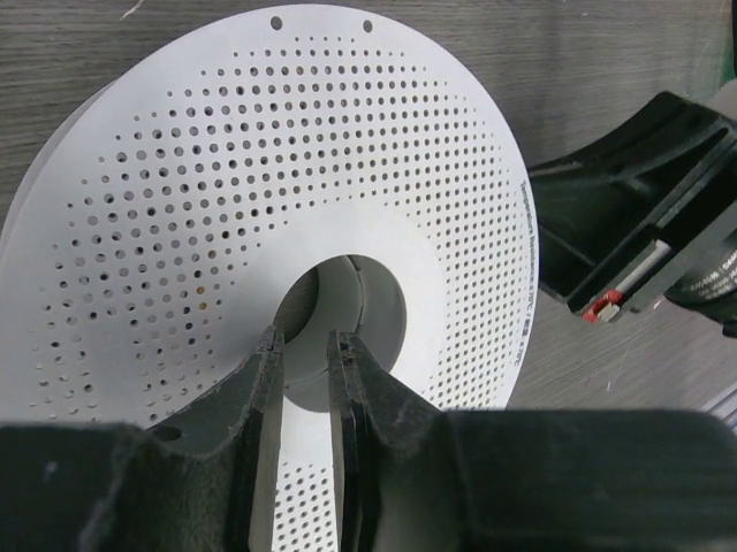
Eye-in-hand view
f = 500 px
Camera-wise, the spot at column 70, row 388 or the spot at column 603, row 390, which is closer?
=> the spot at column 70, row 388
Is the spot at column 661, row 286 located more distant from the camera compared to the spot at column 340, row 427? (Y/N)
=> Y
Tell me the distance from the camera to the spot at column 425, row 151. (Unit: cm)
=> 16 cm
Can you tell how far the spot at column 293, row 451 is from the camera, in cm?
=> 16 cm
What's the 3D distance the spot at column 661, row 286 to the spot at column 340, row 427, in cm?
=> 20 cm
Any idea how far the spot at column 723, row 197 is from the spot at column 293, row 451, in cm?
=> 20 cm
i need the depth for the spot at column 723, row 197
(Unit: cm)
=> 22 cm
